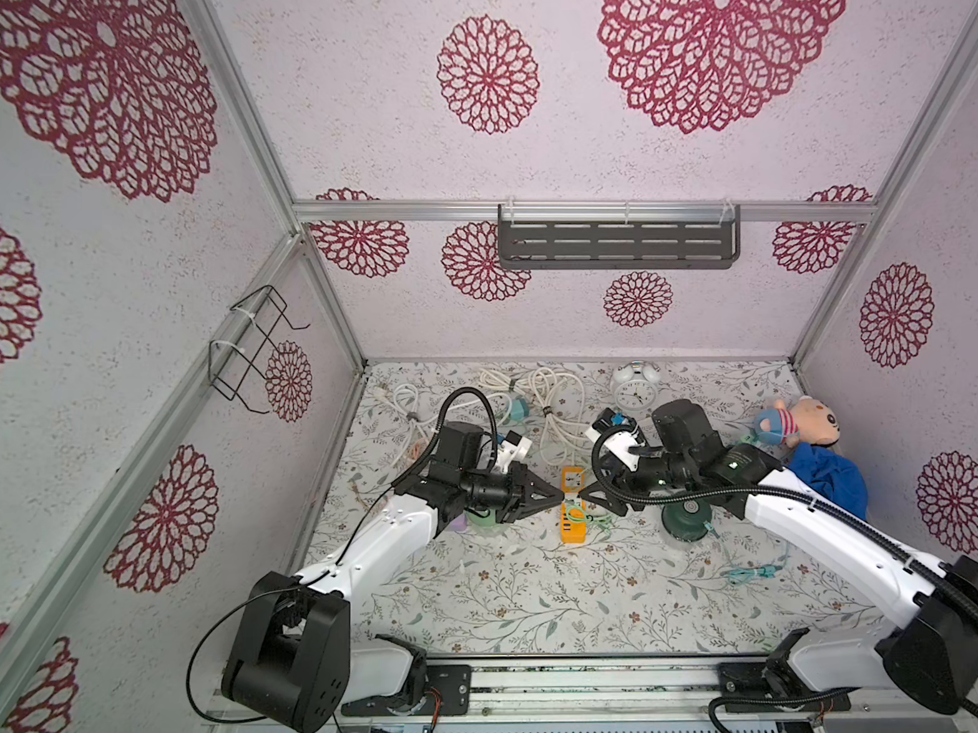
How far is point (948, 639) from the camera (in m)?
0.39
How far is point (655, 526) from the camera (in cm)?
94.2
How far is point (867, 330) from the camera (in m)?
1.02
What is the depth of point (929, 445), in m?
0.86
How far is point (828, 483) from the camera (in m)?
0.95
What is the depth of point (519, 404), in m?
1.11
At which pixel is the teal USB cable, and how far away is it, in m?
(738, 574), 0.868 m
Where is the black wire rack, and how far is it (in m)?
(243, 365), 0.775 m
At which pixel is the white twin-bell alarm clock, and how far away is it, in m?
(635, 390), 1.076 m
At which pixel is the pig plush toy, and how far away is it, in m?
(810, 422), 1.014 m
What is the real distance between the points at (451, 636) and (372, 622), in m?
0.15
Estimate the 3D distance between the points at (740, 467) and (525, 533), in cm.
50.8
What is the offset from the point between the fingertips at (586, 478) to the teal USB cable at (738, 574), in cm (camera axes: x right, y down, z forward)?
28.9, 19.9, 11.5
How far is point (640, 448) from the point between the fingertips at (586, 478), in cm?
13.0
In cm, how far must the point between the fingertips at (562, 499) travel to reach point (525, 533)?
20.4
